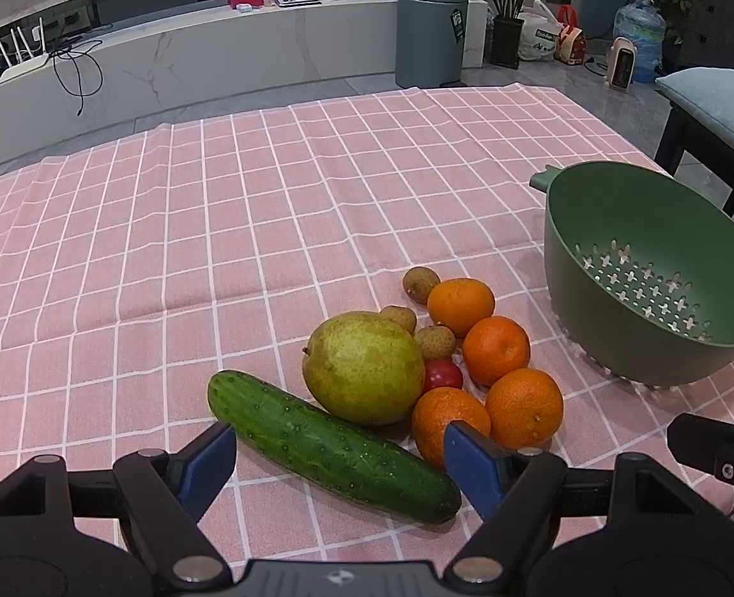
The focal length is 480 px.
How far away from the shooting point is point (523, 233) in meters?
0.41

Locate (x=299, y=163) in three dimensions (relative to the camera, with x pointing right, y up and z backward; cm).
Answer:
(-6.9, 14.2, -48.3)

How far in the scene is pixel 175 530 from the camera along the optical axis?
0.07m

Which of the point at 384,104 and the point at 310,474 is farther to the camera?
the point at 384,104

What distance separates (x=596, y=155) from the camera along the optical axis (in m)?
0.52

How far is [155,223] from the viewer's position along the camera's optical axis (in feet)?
1.35

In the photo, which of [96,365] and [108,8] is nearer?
[96,365]

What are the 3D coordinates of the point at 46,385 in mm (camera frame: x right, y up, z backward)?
(-233, -62, -287)

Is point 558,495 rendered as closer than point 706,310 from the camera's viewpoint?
Yes

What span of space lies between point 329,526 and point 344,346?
99mm

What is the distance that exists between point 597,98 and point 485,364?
1951mm

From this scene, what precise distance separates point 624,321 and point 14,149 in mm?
1898

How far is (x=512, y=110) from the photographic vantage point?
0.60m

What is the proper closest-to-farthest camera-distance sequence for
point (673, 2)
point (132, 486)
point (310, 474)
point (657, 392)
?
point (132, 486)
point (310, 474)
point (657, 392)
point (673, 2)

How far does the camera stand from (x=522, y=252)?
390 millimetres

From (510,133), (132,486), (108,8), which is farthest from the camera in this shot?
(108,8)

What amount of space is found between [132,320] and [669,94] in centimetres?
80.2

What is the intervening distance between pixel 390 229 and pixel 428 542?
260 millimetres

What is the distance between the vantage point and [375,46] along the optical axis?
1629mm

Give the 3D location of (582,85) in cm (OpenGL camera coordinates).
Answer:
(97.5, 95.8, -183.0)

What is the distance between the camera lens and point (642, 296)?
1.179 ft

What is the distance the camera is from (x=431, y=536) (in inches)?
9.16

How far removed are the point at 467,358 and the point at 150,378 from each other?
210mm
